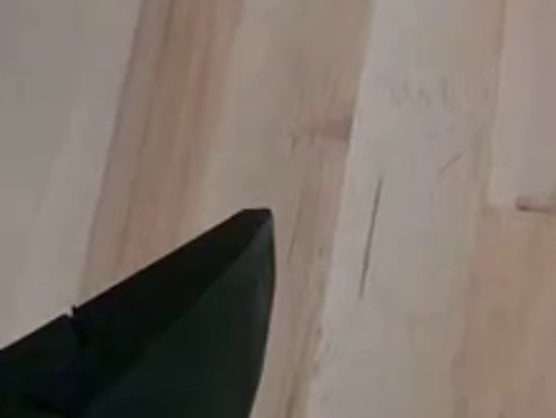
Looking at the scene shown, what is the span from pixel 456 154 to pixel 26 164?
5.31 inches

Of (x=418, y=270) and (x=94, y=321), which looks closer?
(x=94, y=321)

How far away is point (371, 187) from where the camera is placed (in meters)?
0.26

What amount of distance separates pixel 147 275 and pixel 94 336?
1.4 centimetres

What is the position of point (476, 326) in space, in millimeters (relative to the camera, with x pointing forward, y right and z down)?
(249, 61, 36)

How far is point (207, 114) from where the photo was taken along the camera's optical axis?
10.71 inches

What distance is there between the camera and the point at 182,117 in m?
0.27

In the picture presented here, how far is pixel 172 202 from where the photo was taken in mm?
266

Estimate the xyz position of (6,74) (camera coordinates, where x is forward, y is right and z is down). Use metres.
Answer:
(0.280, -0.085, -0.044)

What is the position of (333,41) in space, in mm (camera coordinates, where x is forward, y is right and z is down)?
(275, 19, -57)

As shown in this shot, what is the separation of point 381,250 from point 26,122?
0.12 m

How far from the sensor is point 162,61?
0.910ft

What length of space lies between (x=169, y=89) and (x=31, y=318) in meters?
0.08

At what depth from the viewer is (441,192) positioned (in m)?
0.26

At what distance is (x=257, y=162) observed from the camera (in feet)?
0.88

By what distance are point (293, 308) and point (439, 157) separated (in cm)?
6.6

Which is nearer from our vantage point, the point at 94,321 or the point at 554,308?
the point at 94,321

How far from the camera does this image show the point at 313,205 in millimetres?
262

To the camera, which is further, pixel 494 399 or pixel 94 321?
pixel 494 399

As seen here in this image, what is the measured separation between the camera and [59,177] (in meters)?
0.27

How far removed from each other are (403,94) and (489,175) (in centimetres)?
3.9
